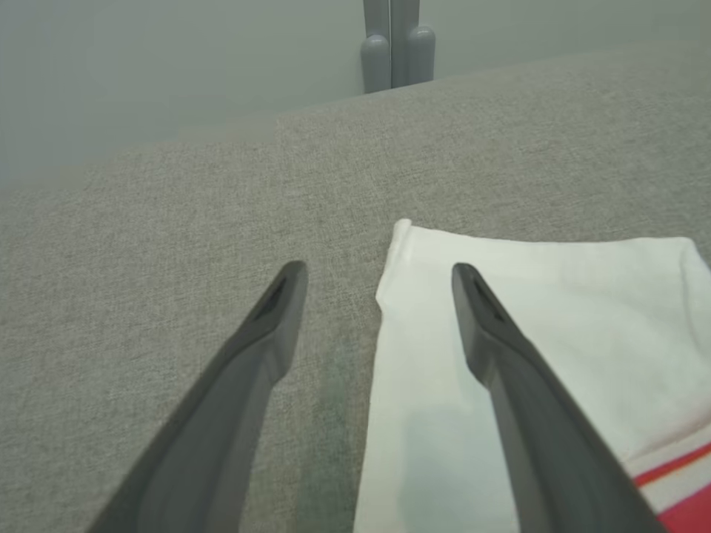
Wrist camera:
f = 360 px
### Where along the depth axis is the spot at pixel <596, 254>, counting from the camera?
14.9 centimetres

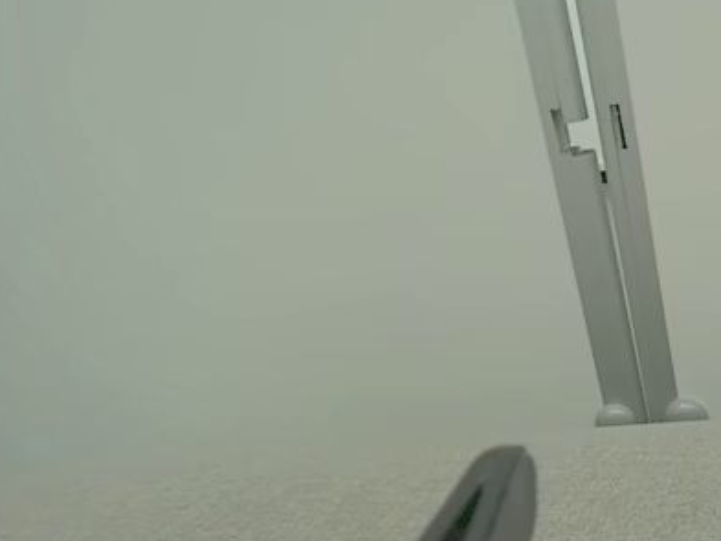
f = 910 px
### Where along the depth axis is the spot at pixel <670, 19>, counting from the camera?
68.2 centimetres

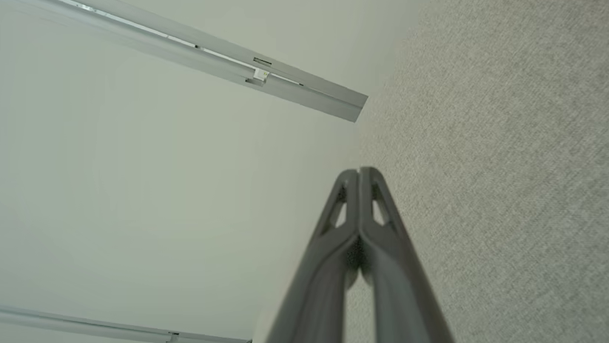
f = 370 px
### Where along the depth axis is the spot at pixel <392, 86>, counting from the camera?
36.5 centimetres

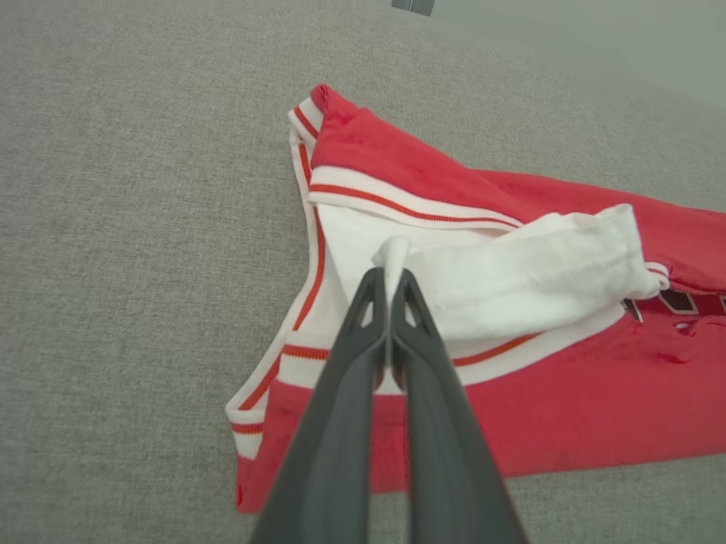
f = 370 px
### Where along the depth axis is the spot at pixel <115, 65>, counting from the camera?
21.4 centimetres

